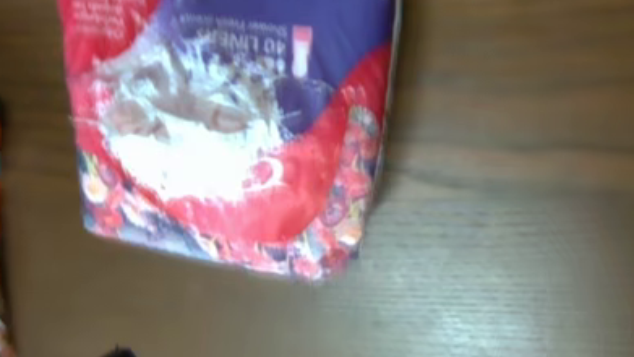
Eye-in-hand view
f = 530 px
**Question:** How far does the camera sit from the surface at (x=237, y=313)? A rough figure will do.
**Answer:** The surface at (x=237, y=313) appears at a camera distance of 301mm.

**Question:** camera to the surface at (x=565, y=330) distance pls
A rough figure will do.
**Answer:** The surface at (x=565, y=330) sits 236mm from the camera.

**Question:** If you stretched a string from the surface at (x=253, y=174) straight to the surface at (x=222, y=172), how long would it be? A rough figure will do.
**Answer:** Taking depth into account, the surface at (x=253, y=174) and the surface at (x=222, y=172) are 12mm apart.

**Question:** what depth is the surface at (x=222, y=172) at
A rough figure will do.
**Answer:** The camera is separated from the surface at (x=222, y=172) by 197mm.

